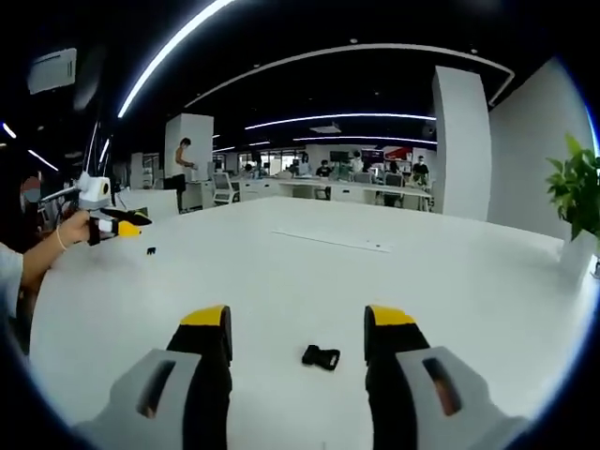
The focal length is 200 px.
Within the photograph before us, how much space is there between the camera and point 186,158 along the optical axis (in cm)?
436.3

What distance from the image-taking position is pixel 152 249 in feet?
1.143

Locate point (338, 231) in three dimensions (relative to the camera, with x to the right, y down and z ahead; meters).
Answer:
(0.108, 0.020, 0.533)

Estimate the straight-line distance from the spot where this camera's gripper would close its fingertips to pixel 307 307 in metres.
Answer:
0.104

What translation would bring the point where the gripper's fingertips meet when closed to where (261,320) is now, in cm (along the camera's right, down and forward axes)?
(-5.3, 5.0, 6.8)

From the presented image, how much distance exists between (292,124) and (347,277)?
5.108 metres

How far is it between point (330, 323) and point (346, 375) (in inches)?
2.76

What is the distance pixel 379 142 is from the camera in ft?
14.199

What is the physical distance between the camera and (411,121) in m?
3.838

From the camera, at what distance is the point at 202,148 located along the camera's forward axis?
4.748 metres

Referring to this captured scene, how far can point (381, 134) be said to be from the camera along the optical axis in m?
4.258

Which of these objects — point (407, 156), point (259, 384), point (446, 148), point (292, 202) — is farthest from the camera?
point (407, 156)

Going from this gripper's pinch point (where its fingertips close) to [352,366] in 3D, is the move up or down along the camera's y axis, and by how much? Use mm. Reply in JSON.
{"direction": "down", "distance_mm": 68}

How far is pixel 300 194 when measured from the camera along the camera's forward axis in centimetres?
335.7

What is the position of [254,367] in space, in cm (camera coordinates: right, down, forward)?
(-3.8, 12.1, 13.2)

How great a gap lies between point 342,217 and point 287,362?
1.967 ft

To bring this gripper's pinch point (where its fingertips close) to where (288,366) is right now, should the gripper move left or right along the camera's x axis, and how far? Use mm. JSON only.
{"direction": "left", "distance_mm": 21}

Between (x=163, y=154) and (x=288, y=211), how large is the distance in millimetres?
5810

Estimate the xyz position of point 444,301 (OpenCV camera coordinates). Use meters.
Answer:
(0.203, 0.109, 0.205)

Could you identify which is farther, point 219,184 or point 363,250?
point 219,184

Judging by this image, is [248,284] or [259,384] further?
[248,284]

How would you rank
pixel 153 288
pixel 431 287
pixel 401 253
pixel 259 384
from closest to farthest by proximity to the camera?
pixel 259 384 < pixel 153 288 < pixel 431 287 < pixel 401 253

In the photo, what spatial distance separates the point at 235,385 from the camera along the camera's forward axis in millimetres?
110

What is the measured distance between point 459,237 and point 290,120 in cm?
493.7

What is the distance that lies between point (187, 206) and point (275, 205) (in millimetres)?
4502

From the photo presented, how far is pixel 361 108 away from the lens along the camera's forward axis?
386.3cm

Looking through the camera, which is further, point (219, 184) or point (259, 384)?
point (219, 184)
